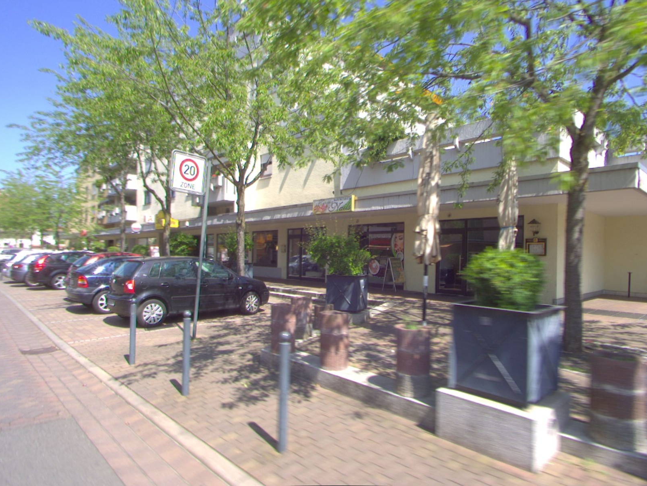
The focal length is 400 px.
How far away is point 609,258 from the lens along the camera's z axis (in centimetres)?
1355

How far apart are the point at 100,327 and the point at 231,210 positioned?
14311 millimetres

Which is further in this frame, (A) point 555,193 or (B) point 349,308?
(A) point 555,193

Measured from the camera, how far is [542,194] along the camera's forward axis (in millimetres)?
8900

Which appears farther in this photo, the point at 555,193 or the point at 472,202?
the point at 472,202

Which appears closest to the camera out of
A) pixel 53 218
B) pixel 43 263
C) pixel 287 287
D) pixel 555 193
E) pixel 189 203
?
pixel 555 193

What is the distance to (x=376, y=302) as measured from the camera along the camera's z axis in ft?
36.9

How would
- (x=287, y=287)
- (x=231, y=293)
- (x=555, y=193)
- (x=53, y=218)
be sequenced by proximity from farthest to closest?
(x=53, y=218) → (x=287, y=287) → (x=231, y=293) → (x=555, y=193)

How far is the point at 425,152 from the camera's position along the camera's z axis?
614 centimetres

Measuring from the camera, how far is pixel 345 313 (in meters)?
7.62

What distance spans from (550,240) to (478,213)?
2.23 metres

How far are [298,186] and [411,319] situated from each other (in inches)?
486

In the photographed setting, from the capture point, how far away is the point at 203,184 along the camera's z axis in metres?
7.24

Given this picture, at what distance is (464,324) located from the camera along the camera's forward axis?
759 centimetres

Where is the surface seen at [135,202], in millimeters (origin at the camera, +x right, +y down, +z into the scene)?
(-19830, -4113, 42587)

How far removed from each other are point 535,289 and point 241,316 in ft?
26.3

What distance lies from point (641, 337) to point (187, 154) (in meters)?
8.46

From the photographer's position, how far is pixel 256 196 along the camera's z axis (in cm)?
2197

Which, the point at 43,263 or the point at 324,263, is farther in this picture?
the point at 43,263

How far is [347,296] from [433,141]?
446cm

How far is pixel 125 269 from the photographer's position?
8989 mm

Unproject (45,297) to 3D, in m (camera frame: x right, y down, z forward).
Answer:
(-8.98, 1.71, 13.11)

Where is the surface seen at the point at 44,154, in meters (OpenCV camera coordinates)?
(-14.25, -4.36, 20.86)
